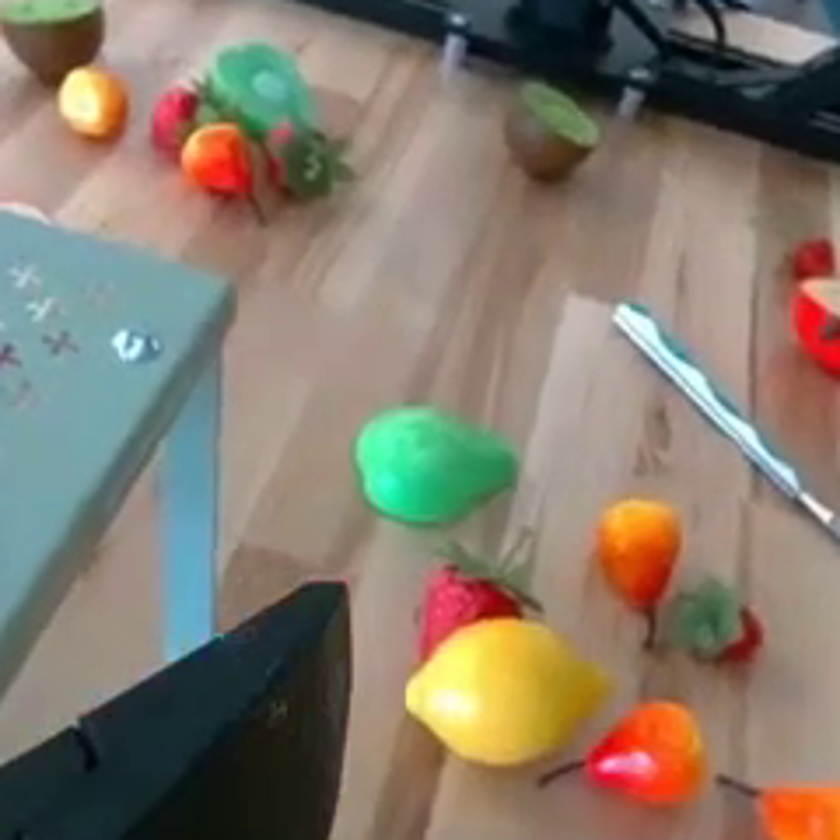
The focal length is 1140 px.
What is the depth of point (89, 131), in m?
0.519
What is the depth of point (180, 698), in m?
0.080
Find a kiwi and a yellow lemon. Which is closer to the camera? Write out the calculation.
Kiwi: pixel (47, 19), depth: about 53.1 cm
Yellow lemon: pixel (505, 691), depth: about 33.0 cm
Depths: 33.0 < 53.1
Closer: yellow lemon
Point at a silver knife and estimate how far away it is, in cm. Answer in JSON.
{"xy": [663, 348], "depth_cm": 50.1}
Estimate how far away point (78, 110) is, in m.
0.517
